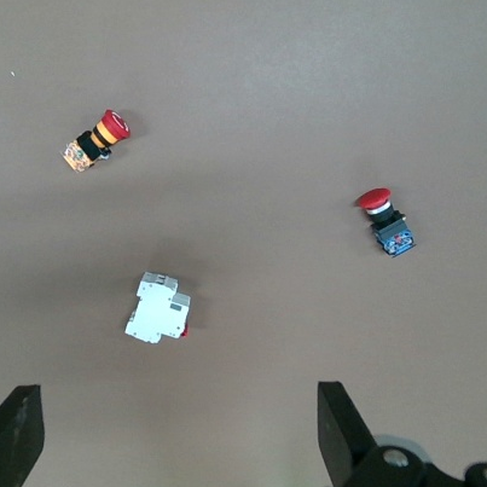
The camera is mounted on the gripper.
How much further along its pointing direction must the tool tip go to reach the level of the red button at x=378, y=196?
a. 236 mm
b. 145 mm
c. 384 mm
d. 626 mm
c
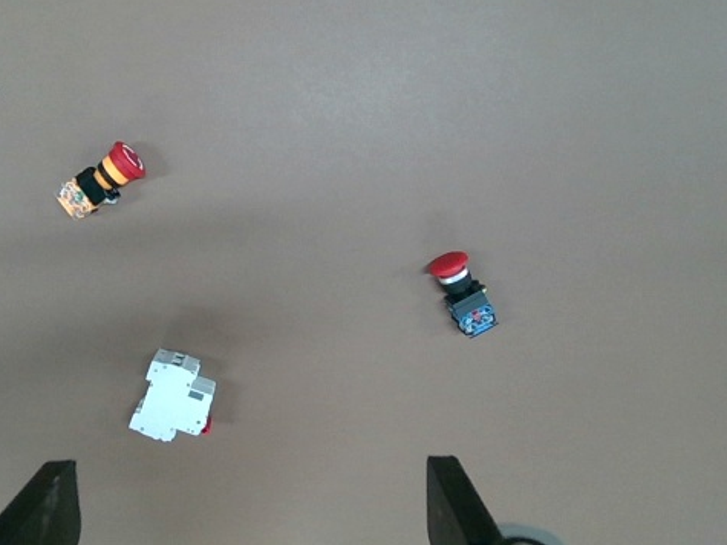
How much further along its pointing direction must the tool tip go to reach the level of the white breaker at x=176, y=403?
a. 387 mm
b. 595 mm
a
